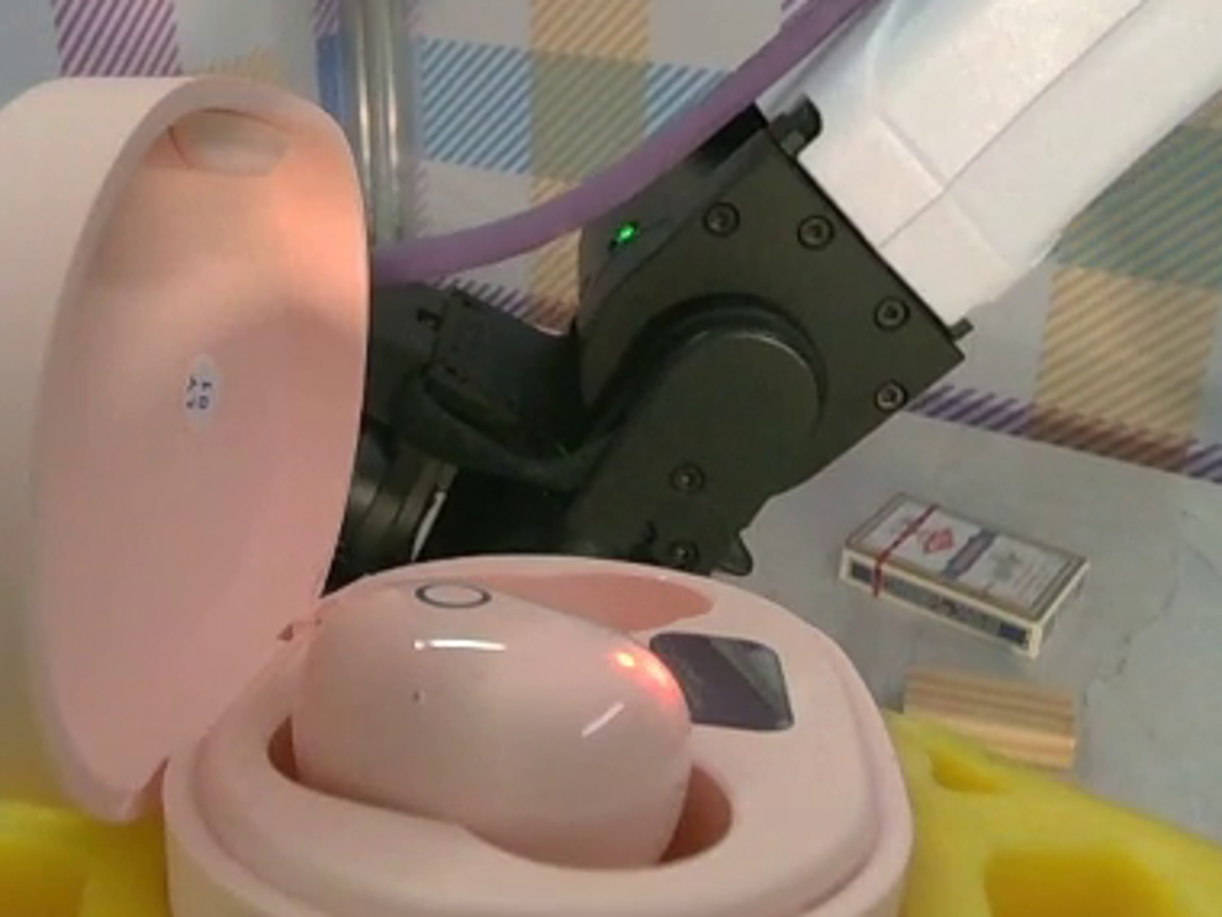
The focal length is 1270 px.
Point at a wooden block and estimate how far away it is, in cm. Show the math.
Pixel: (1024, 722)
Opposite edges: (905, 702), (1079, 733)
Span in pixels = √((1079 - 905)² + (733 - 702)²) = 177 px
Physical span ≈ 6.1 cm
Distance = focal length · physical span / span in pixels = 1270 · 6.1 / 177 = 43.8 cm
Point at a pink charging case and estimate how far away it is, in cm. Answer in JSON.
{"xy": [117, 397], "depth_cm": 6.9}
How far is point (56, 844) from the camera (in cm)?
6.6
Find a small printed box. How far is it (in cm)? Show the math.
Pixel: (924, 558)
Opposite edges: (859, 528), (1059, 608)
Span in pixels = √((1059 - 859)² + (608 - 528)²) = 215 px
Physical span ≈ 8.9 cm
Distance = focal length · physical span / span in pixels = 1270 · 8.9 / 215 = 52.6 cm
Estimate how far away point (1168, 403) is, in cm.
71.4
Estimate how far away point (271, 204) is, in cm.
8.5
